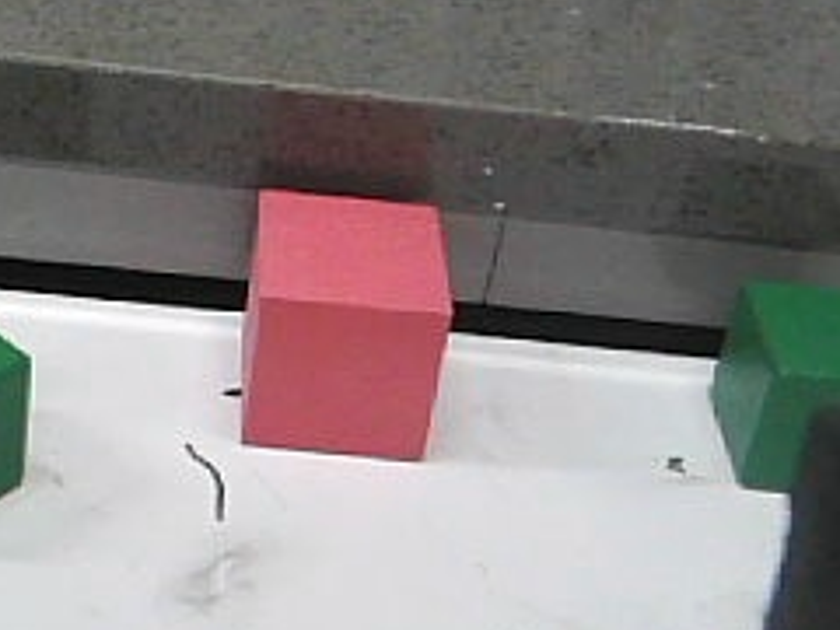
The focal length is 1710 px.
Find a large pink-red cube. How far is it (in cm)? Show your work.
Position in the image: (348, 323)
Edges: (335, 448), (359, 201)
Apparent size = sqrt((359 - 335)^2 + (448 - 201)^2) = 248 px
Actual size: about 8.0 cm
Depth = focal length * actual size / apparent size = 1710 * 8.0 / 248 = 55.2 cm
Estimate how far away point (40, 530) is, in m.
0.51
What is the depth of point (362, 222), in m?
0.56
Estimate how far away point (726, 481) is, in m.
0.55
